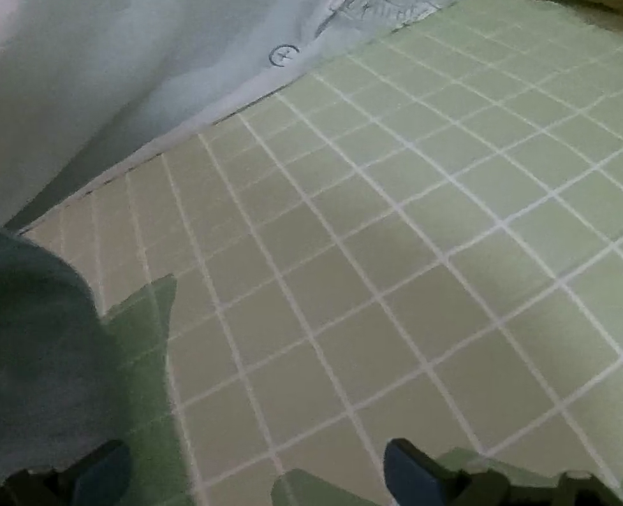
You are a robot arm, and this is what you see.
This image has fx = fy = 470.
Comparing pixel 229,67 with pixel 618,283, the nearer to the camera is pixel 618,283.
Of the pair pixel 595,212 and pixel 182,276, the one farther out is pixel 182,276.
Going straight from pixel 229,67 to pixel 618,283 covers 37 cm.
